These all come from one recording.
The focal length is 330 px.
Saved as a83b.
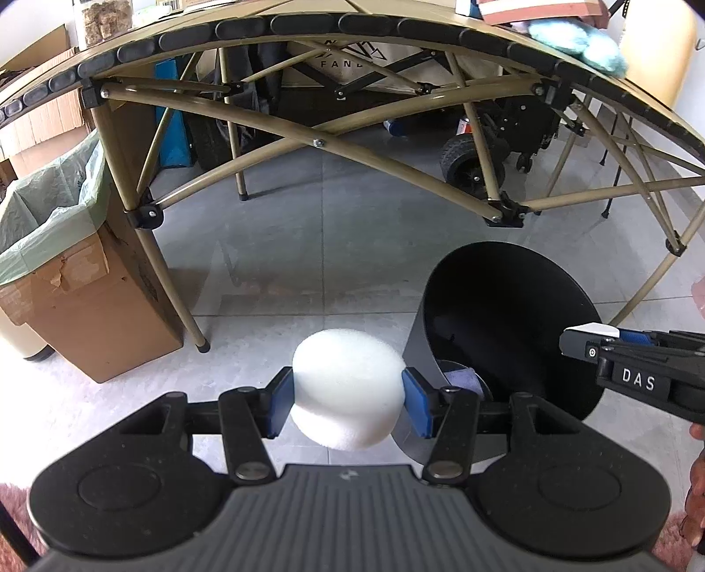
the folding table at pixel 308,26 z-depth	11.7 centimeters.
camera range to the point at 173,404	8.3 centimeters.
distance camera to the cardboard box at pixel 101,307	37.0 centimeters.
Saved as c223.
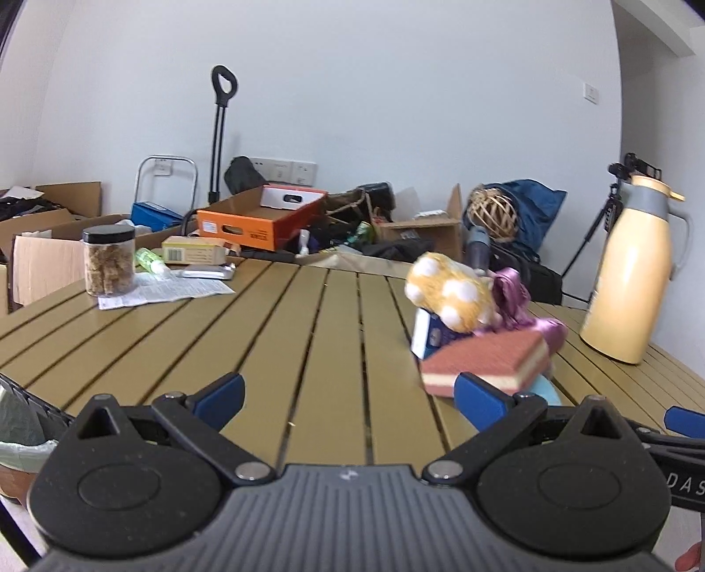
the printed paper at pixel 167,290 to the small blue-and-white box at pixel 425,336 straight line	37.0 centimeters.
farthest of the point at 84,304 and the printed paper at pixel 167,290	The printed paper at pixel 167,290.
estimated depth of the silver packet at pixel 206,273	52.1 centimeters.
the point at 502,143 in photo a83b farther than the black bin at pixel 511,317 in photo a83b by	27.7 centimeters.
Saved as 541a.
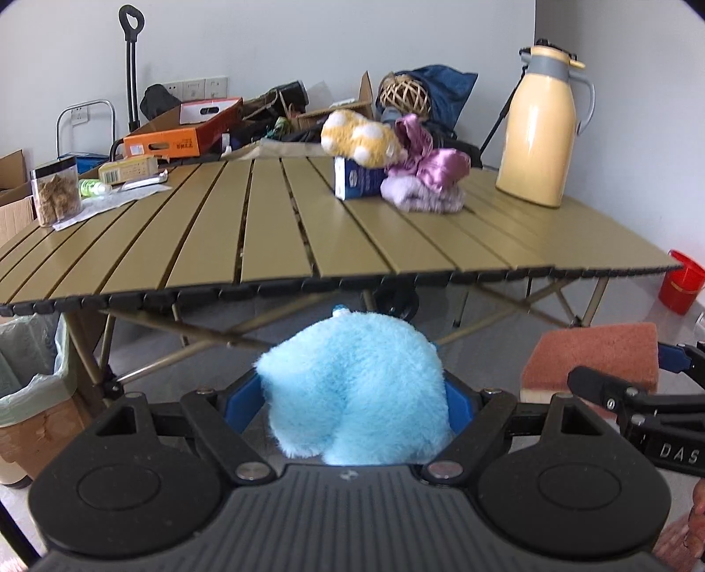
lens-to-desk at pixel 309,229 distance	32.0 centimeters.
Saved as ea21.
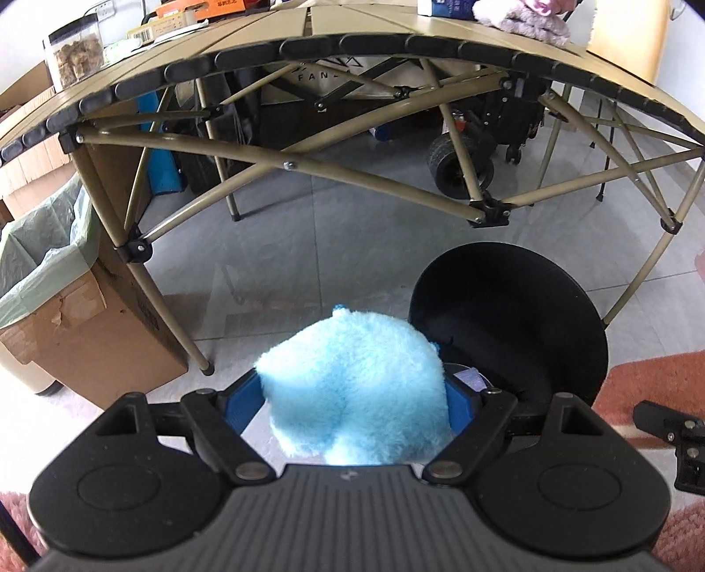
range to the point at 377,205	82.1 centimeters.
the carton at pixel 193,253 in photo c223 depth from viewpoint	56.3 centimeters.
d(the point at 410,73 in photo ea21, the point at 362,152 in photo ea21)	39.7 centimeters.
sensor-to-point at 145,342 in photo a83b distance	47.6 centimeters.
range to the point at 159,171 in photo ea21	84.1 centimeters.
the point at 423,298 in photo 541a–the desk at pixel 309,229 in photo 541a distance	88.8 centimeters.
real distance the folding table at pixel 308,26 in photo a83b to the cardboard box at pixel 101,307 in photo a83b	44.4 centimeters.
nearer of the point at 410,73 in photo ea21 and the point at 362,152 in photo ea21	The point at 410,73 in photo ea21.
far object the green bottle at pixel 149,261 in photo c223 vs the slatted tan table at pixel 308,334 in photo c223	The green bottle.
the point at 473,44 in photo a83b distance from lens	12.3 centimeters.
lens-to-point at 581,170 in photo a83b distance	107.8 centimeters.
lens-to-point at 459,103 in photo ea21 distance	68.6 centimeters.
